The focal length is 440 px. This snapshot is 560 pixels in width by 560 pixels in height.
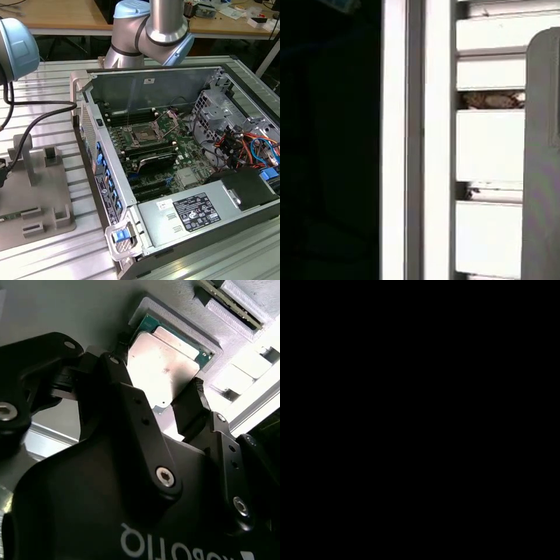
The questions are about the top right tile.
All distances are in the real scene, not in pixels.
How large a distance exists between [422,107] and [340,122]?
98.9 centimetres

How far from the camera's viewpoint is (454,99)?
0.615 feet

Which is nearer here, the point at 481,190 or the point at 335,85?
the point at 481,190

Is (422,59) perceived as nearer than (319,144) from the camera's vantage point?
Yes

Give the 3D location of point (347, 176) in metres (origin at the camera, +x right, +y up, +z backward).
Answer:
(-0.181, -0.093, -1.154)

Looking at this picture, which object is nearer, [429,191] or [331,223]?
[429,191]

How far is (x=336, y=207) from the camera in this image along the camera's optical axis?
1170 millimetres

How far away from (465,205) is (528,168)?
3.2 cm

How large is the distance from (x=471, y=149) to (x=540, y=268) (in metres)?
0.054

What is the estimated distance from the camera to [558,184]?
16.2 cm

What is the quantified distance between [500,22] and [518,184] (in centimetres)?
6.6

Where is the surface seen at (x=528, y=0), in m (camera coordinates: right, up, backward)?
(0.043, 0.056, -0.172)

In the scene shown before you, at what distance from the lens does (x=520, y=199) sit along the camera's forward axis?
172mm

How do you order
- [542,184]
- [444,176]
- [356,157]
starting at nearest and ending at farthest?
[542,184] → [444,176] → [356,157]

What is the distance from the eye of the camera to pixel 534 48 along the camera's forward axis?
0.548 ft

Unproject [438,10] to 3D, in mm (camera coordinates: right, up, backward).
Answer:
(8, 56, -190)

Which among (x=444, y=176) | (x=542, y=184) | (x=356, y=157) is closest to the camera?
(x=542, y=184)

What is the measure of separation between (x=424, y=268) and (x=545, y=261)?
5.0 centimetres

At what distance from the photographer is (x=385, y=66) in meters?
0.199

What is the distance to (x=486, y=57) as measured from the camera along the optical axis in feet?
0.595

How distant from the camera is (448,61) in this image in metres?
0.187

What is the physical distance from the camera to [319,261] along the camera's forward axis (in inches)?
47.02

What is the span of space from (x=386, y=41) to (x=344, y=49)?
0.993m
